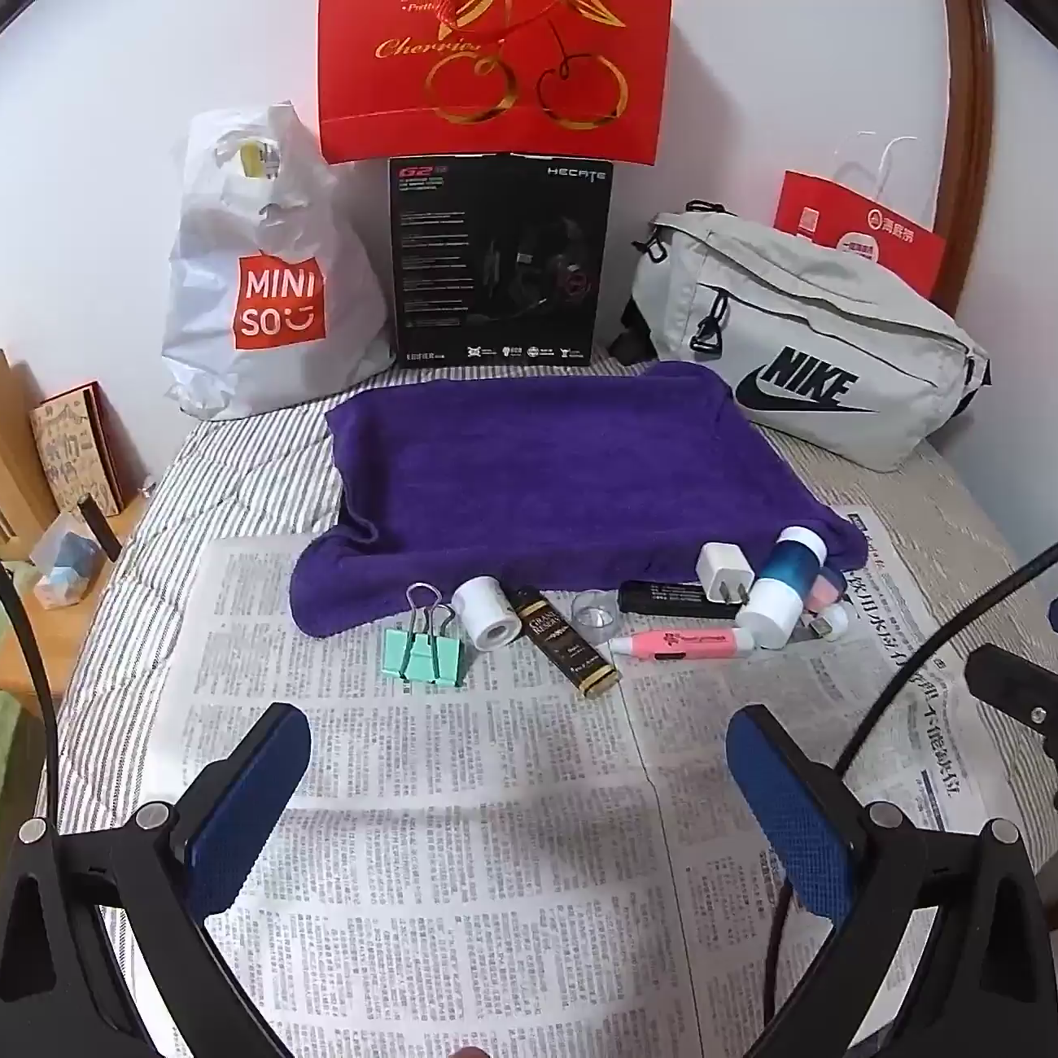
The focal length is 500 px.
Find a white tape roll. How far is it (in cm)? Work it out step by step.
Location: (478, 601)
Opposite edges: (466, 582), (504, 645)
Apparent span = √((504 − 466)² + (645 − 582)²) = 74 px
True span ≈ 4.1 cm
Distance from the camera = focal length × true span / apparent span = 500 × 4.1 / 74 = 27.7 cm
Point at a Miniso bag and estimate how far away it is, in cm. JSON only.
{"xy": [275, 295], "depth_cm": 34.5}
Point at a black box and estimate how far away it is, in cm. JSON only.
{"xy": [496, 240], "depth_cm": 40.8}
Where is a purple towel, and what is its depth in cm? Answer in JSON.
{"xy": [574, 483], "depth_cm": 37.5}
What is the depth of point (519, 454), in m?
0.396
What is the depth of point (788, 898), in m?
0.177
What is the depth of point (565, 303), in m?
0.466
